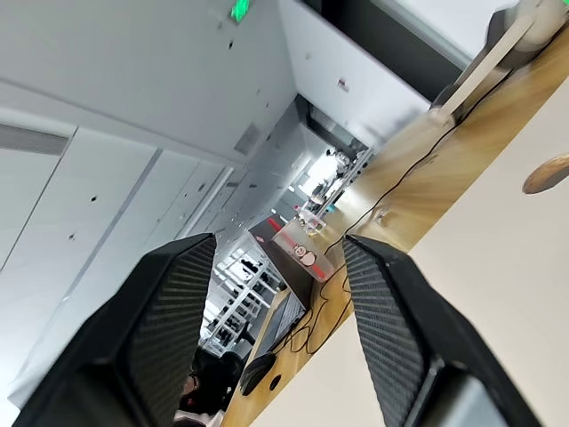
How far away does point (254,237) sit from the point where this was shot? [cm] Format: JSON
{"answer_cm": 64.5}
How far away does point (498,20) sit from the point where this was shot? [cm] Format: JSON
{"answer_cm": 50.5}
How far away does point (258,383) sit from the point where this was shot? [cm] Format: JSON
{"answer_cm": 60.8}
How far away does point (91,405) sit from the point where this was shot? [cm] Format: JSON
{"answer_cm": 5.0}
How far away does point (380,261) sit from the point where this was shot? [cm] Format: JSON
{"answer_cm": 7.3}
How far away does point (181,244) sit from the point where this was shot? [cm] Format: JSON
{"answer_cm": 8.4}
